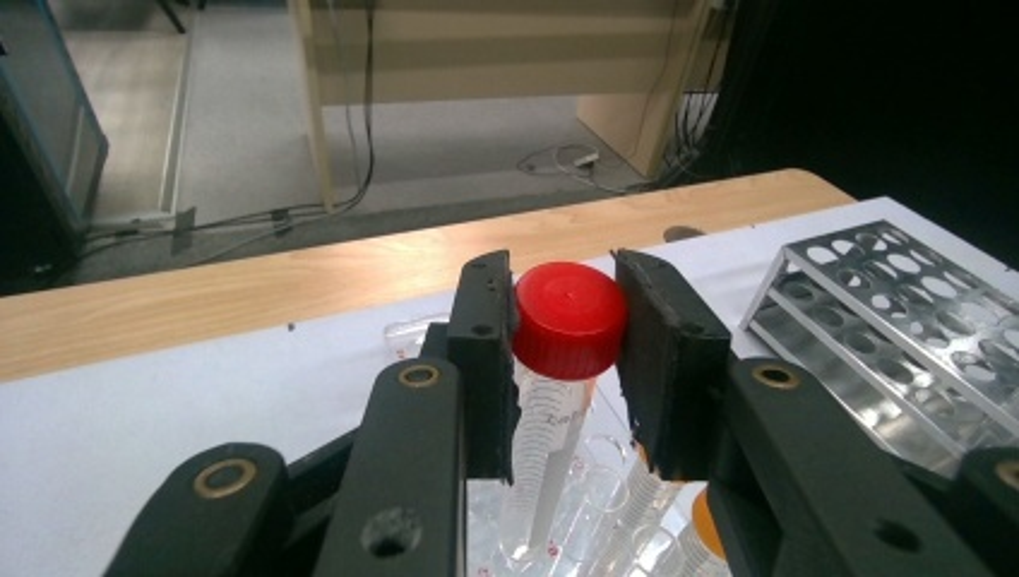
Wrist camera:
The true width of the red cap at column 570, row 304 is 2 centimeters.
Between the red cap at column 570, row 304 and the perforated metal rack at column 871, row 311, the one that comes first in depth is the red cap.
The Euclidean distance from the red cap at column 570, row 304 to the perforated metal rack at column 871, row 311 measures 26 centimeters.
